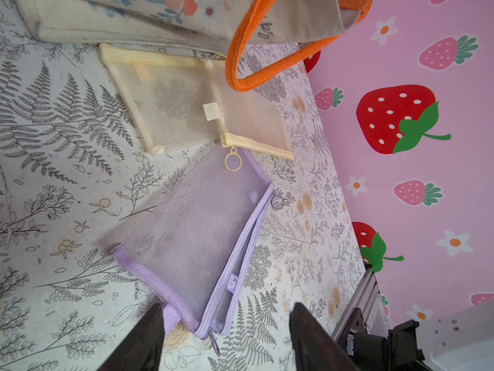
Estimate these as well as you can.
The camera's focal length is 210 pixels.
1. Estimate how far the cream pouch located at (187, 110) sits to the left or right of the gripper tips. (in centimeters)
Something like 5.9 cm left.
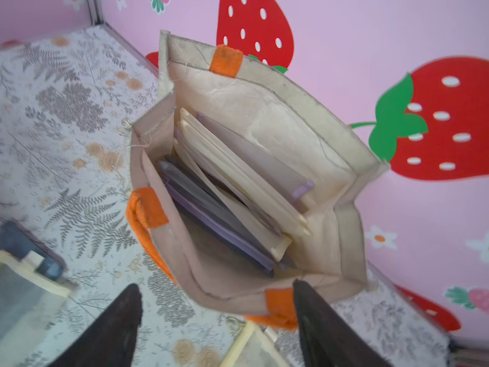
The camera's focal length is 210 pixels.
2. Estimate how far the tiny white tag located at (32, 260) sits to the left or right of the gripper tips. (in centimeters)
Something like 27.8 cm left.
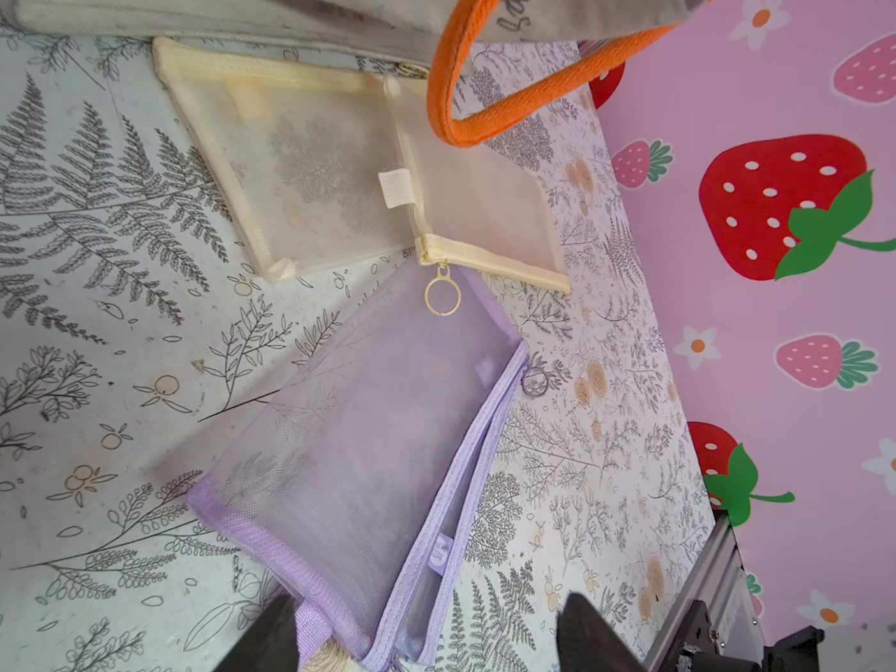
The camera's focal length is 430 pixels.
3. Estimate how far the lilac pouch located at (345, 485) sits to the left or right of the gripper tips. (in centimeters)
Something like 4.7 cm left.
